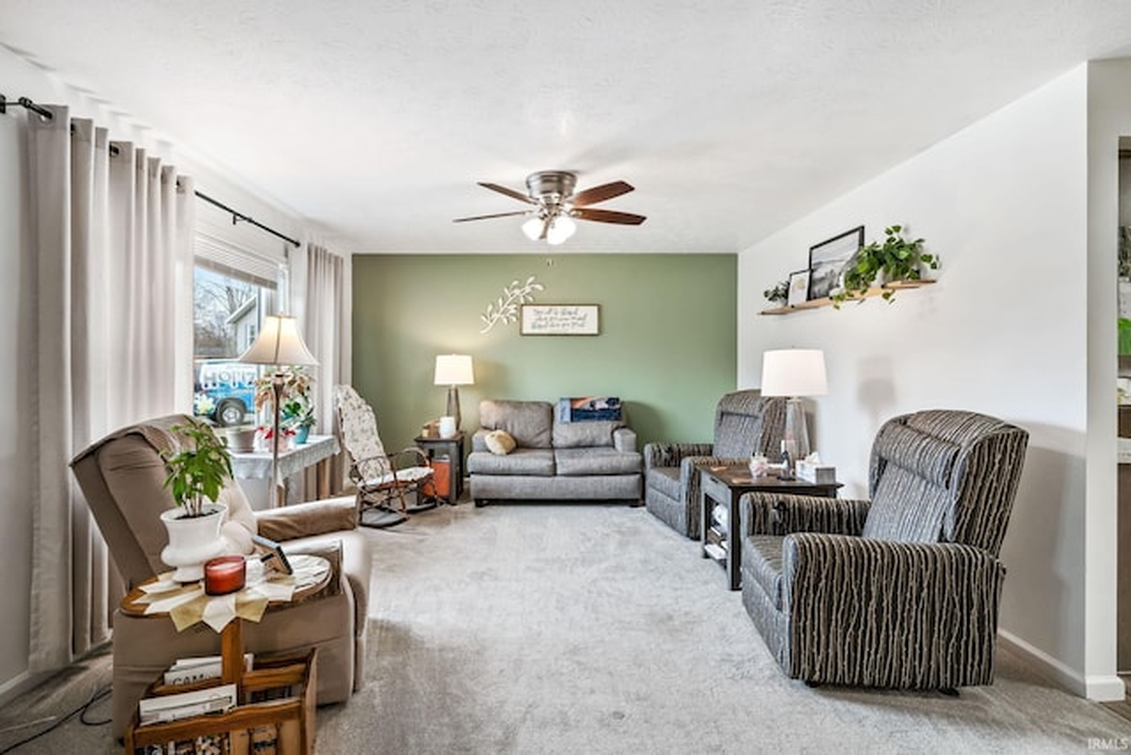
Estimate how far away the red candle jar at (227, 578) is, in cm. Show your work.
Opposite edges: (203, 575), (246, 575)
Physical size ≈ 12.6 cm
Size in the image = 246 - 203 = 43 px
Focal length ≈ 540 px
Depth = focal length · physical size / size in the image = 540 · 12.6 / 43 = 158.2 cm
